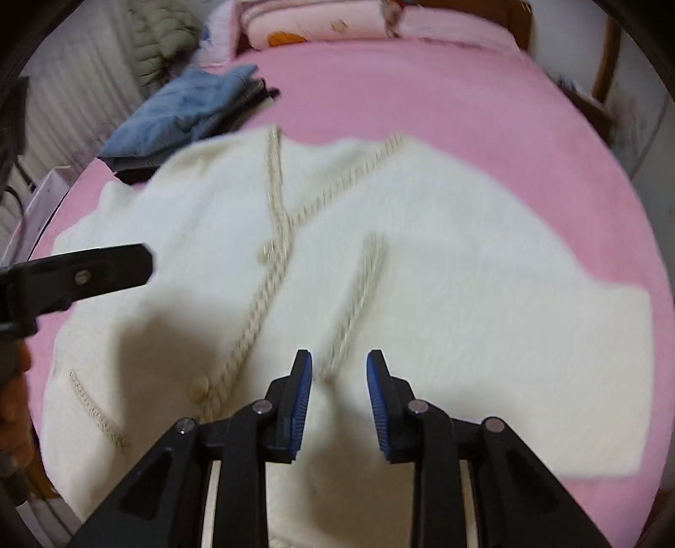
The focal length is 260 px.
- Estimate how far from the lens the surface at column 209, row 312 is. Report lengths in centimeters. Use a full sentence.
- The surface at column 209, row 312 appears at a camera distance of 21.0 cm.
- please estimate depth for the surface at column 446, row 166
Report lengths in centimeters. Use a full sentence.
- In camera coordinates, the surface at column 446, row 166 has a depth of 24.5 cm.
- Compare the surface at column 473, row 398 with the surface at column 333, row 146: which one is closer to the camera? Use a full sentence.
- Out of the surface at column 473, row 398 and the surface at column 333, row 146, closest to the camera is the surface at column 473, row 398.
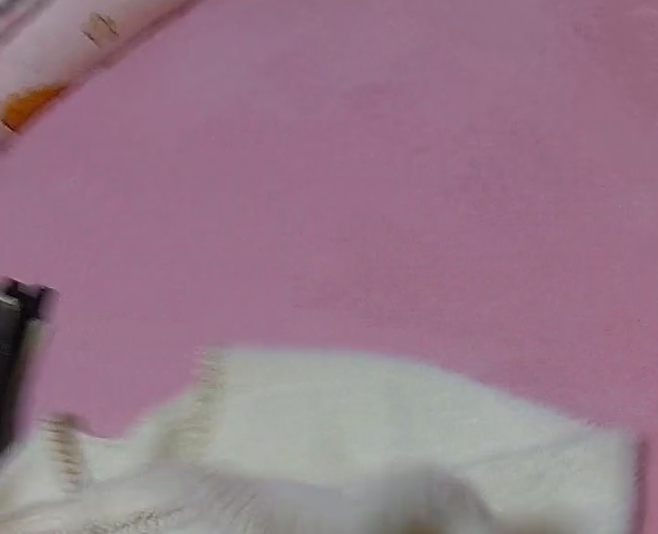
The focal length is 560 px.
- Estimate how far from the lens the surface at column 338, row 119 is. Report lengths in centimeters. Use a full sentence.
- The surface at column 338, row 119 appears at a camera distance of 48.2 cm.
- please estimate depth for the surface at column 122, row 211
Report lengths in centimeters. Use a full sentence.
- In camera coordinates, the surface at column 122, row 211 has a depth of 59.0 cm.
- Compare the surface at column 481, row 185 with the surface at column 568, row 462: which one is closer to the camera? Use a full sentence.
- Out of the surface at column 481, row 185 and the surface at column 568, row 462, closest to the camera is the surface at column 568, row 462.
